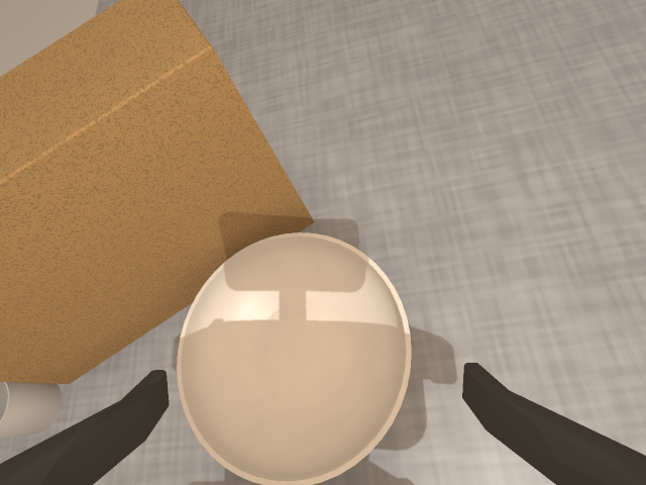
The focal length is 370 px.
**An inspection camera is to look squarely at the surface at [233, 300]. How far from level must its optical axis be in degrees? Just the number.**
51

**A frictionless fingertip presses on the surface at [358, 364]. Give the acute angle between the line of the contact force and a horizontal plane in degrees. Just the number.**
69

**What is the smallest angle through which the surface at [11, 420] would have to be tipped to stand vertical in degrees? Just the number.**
1

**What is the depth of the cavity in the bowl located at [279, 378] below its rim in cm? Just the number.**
3.4

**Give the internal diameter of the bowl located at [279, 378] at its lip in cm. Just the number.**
13.4

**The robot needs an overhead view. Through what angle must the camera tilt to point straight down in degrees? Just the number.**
26

